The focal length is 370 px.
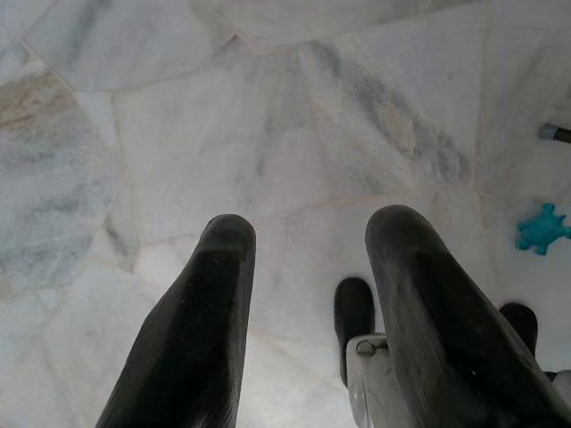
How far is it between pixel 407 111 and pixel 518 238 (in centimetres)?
29.2

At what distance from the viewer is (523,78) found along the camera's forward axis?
2.110 feet

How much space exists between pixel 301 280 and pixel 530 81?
535 mm

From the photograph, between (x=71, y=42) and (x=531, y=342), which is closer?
(x=531, y=342)

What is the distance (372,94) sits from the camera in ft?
2.16

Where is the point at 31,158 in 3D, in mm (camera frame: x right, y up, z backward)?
(-502, 107, -708)

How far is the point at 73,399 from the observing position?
0.67m

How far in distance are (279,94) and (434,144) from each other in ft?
0.96

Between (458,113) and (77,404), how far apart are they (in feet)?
2.86

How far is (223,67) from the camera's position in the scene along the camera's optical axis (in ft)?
2.24

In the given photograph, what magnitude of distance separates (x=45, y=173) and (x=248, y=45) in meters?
0.46

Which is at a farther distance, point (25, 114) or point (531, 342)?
point (25, 114)

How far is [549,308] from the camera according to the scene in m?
0.62

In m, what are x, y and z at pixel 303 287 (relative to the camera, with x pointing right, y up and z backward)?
(0.026, -0.131, -0.647)

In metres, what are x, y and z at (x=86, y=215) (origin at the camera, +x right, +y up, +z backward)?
(-0.383, -0.004, -0.689)

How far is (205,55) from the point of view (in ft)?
2.25

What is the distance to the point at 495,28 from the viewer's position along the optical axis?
651 mm

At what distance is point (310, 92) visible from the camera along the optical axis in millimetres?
667

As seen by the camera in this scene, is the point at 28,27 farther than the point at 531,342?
Yes

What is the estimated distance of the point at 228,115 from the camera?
2.218 feet

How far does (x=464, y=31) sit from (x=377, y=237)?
71.5cm
